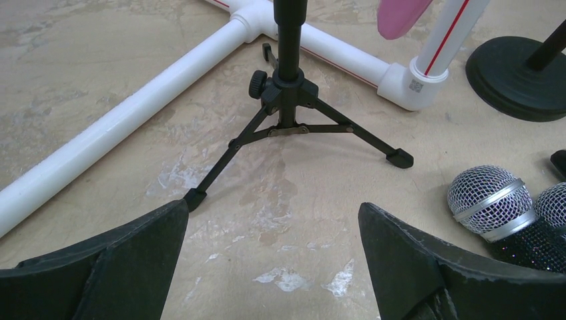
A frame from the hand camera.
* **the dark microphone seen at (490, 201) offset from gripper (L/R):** Right 14.4 cm
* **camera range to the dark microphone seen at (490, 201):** 19.2 cm
